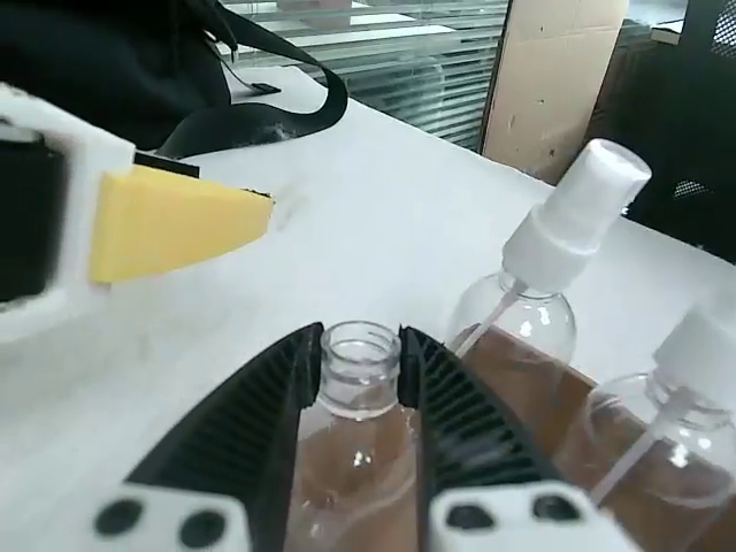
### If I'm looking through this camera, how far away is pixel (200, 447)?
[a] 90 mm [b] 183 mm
a

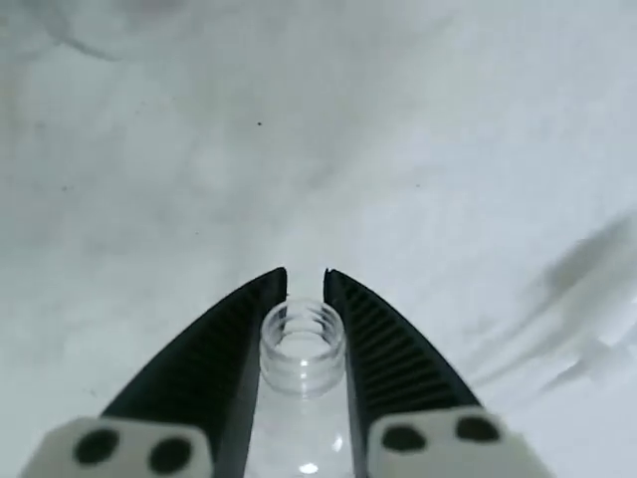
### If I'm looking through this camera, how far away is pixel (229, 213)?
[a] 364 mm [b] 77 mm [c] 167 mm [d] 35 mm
c

